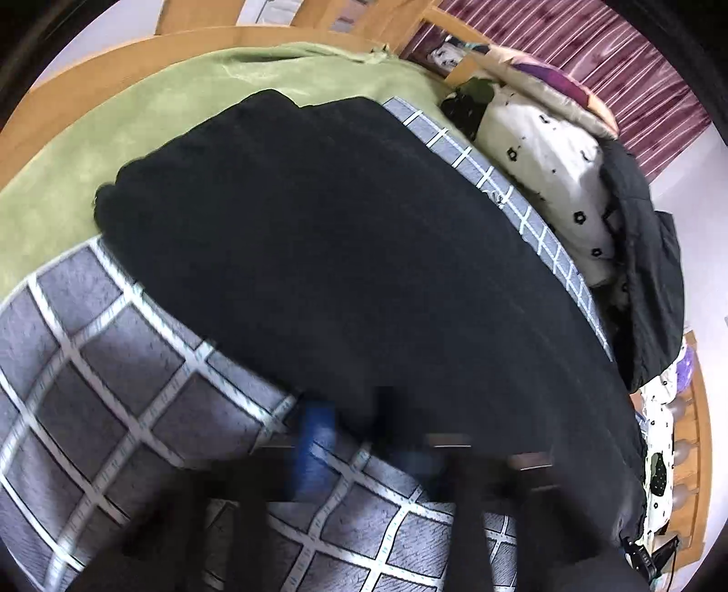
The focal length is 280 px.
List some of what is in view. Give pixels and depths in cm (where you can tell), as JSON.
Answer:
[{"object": "grey checked sheet", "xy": [114, 401]}, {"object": "green blanket", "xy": [137, 128]}, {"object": "dark jacket", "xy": [646, 273]}, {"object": "white flowered pillow", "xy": [546, 173], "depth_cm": 35.4}]

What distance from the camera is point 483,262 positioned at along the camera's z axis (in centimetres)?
21.2

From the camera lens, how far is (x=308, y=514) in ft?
0.29

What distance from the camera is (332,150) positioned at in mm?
167

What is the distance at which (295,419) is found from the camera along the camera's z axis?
105 millimetres

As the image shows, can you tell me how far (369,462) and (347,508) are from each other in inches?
0.93

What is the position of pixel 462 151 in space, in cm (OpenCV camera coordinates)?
(13.9, -22.0, 31.0)

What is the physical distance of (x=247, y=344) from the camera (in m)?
0.10

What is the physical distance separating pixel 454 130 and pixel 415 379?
511 mm

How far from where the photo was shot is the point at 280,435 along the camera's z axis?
98mm

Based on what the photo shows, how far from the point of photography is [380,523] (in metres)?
0.10

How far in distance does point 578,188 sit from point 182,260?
546mm

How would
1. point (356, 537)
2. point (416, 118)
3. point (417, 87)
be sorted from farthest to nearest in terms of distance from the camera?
point (417, 87)
point (416, 118)
point (356, 537)

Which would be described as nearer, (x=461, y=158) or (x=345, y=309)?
(x=345, y=309)

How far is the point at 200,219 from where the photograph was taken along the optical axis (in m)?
0.11

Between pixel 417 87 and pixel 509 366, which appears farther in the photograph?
pixel 417 87

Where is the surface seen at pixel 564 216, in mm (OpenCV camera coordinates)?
(369, -180, 379)

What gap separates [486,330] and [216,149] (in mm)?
202
